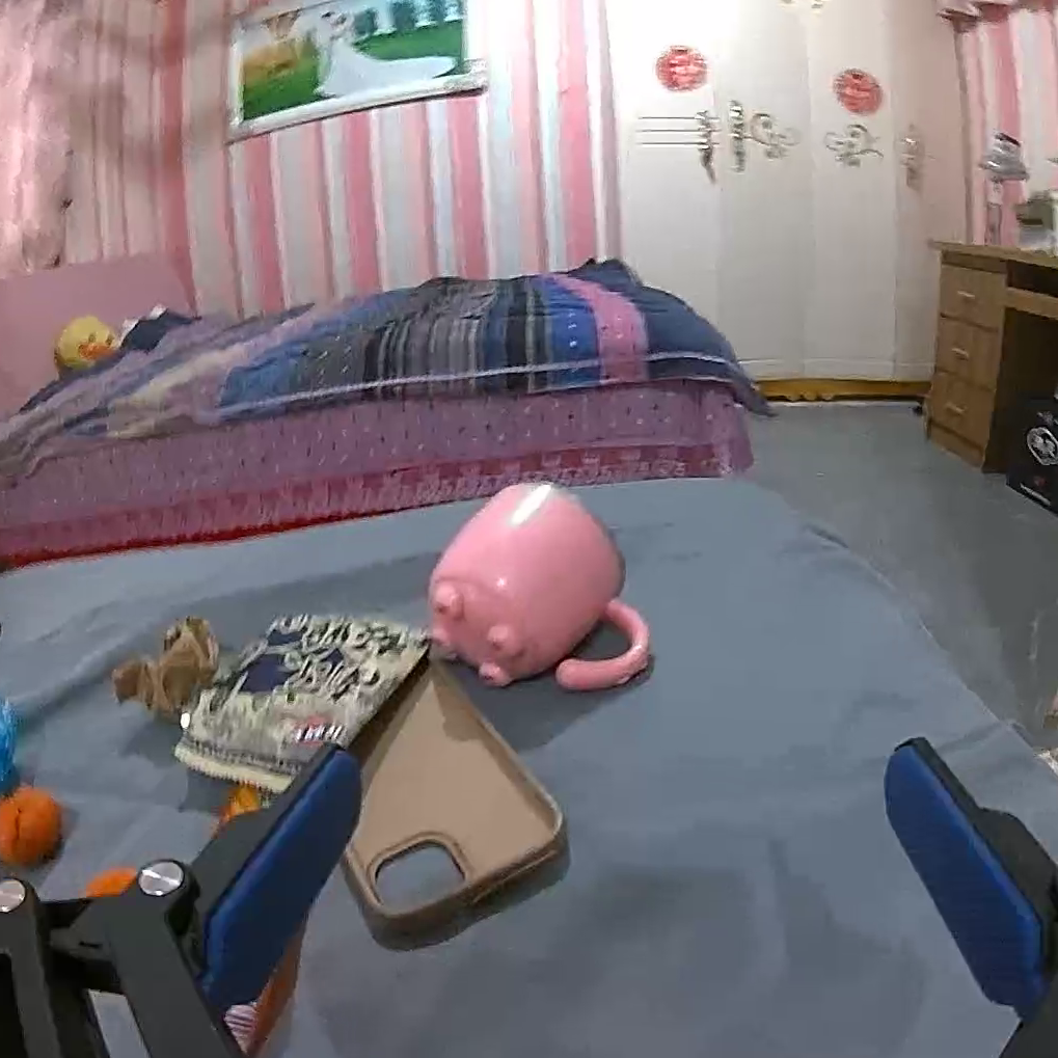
What is the depth value of the pink pig mug at (525, 593)?
26.6 centimeters

How long would a straight line from the brown phone case at (453, 811) to the table at (723, 1019) be?
12.2 centimeters

How wide is the pink pig mug at (525, 593), for grasping purposes?
9.1 centimeters

